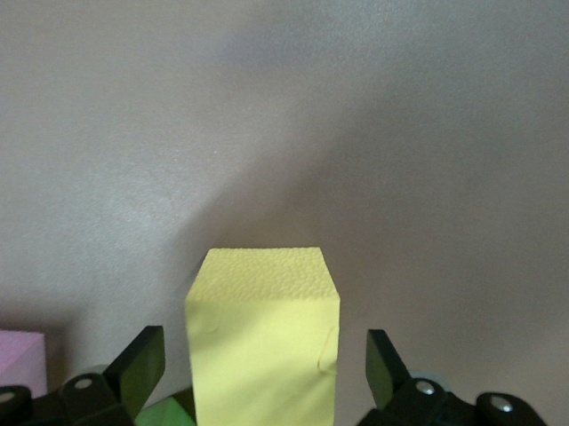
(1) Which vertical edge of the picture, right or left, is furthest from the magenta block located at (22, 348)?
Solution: right
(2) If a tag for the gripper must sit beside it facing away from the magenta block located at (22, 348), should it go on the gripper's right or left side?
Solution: right
